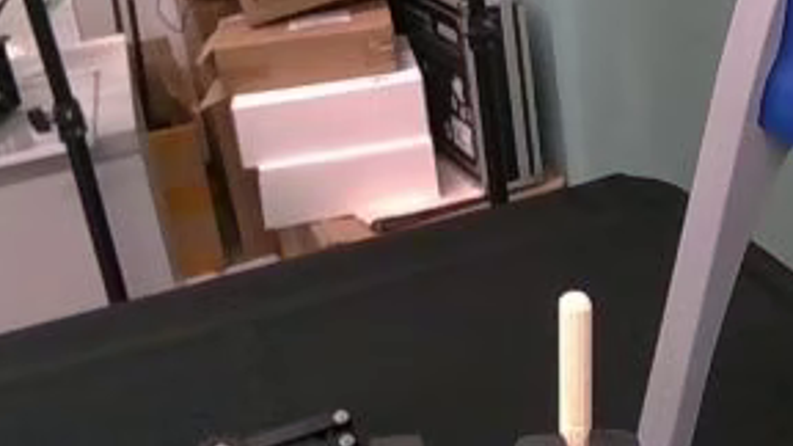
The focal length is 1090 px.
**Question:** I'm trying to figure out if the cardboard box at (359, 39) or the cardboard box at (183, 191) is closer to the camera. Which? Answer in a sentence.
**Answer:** The cardboard box at (359, 39) is closer.

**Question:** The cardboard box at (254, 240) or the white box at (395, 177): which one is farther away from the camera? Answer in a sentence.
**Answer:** The cardboard box is farther.

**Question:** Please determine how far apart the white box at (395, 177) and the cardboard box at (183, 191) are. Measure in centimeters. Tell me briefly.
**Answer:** ~66.7 cm

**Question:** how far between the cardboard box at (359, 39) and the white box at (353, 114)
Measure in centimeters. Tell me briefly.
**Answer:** ~12.0 cm

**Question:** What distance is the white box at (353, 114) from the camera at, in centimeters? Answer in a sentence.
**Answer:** The white box at (353, 114) sits about 173.9 cm away.

